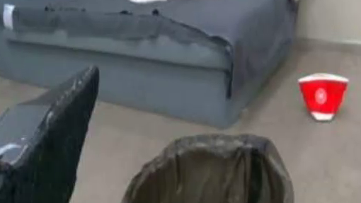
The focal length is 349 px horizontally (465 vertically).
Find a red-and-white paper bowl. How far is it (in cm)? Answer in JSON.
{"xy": [323, 95], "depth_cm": 111.9}
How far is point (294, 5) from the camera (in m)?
1.450
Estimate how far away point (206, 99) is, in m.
1.156
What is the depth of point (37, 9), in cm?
144.7
